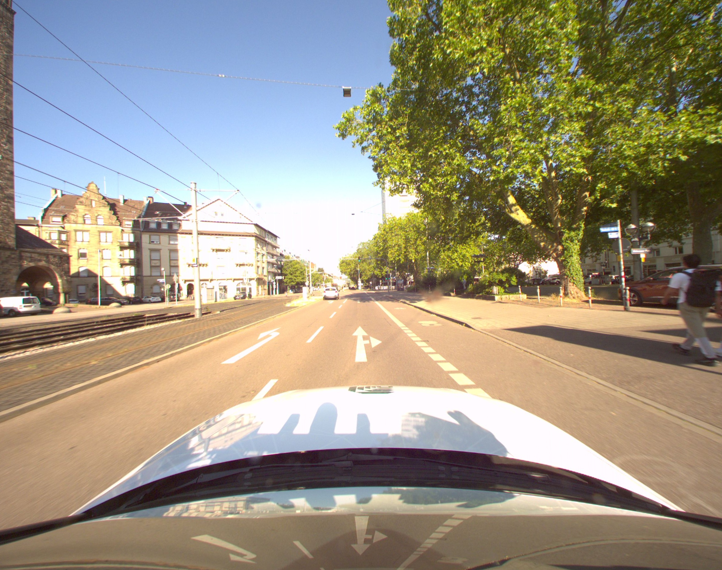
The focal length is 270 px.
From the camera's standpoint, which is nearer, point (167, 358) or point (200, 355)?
point (167, 358)

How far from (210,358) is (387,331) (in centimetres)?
548

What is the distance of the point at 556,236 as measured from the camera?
15.8 metres

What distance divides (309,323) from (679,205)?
1167 inches

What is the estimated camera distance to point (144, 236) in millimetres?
60566

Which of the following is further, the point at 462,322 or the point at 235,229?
the point at 235,229

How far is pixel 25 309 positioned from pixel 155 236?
40.3 m

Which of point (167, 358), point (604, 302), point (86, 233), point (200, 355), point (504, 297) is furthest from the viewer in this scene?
point (86, 233)

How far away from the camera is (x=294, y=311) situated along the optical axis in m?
18.2

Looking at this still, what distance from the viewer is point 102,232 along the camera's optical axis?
57.5m

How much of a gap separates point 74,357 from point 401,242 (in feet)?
158

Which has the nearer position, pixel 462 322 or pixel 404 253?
pixel 462 322

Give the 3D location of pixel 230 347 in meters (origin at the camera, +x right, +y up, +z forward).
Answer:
(-3.51, -1.66, 7.47)

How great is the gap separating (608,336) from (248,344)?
9226 millimetres

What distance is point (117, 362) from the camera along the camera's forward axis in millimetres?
5873

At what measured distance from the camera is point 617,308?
11.1 meters

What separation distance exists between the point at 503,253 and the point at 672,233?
107 ft

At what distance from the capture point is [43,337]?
11.9 m

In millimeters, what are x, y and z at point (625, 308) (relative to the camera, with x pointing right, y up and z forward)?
(9792, -870, 9845)

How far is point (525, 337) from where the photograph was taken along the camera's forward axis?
7.33m

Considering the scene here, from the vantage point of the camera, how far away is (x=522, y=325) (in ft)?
30.0

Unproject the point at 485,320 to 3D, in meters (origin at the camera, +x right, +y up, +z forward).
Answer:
(4.94, -1.39, 10.70)

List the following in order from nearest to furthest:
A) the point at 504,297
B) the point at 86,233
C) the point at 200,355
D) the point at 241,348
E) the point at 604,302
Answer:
the point at 200,355 < the point at 241,348 < the point at 604,302 < the point at 504,297 < the point at 86,233
